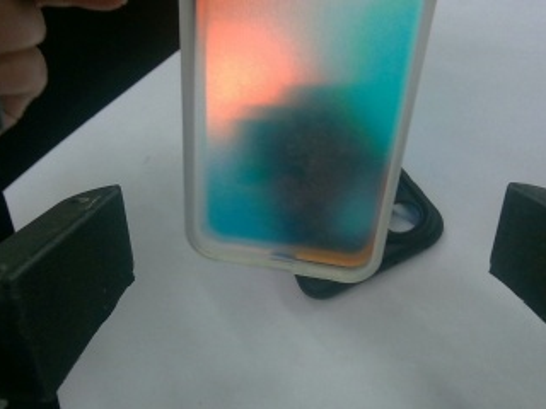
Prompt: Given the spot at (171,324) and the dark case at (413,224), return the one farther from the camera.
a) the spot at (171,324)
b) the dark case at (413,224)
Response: a

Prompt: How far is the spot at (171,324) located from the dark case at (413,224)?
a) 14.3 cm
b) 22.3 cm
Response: a

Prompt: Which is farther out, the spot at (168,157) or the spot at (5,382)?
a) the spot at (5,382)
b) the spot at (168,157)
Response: b

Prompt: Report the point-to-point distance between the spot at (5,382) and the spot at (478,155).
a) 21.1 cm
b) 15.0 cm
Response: a

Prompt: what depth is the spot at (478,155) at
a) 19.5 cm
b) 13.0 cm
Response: a

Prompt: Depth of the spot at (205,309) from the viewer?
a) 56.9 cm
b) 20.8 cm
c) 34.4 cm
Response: b

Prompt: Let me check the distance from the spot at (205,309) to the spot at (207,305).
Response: 0.2 cm.

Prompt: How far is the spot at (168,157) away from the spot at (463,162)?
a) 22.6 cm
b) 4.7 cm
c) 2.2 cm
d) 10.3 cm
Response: a

